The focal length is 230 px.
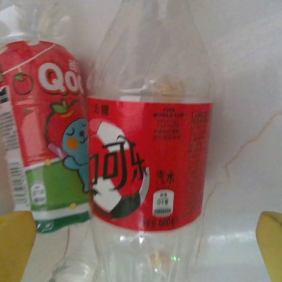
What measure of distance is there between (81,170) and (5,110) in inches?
2.41

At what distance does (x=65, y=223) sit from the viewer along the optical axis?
14.8 cm

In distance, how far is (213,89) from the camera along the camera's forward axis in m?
0.150

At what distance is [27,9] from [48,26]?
0.027m

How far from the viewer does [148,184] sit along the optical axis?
0.109 m

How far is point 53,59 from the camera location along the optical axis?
151mm

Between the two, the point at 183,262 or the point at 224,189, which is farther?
the point at 183,262

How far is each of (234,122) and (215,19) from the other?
65 mm

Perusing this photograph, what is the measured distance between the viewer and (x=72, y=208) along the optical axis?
14.8cm

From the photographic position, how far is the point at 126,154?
0.108 metres

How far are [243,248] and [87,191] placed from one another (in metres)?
0.117

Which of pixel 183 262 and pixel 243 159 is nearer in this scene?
pixel 243 159

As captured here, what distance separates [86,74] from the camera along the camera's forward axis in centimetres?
18.7

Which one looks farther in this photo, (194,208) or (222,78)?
(222,78)

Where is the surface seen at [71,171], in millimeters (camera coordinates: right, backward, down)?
(-45, -150, 20)

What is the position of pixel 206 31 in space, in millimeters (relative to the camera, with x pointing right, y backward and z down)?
(41, -145, -69)

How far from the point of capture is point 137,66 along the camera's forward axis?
16.8cm
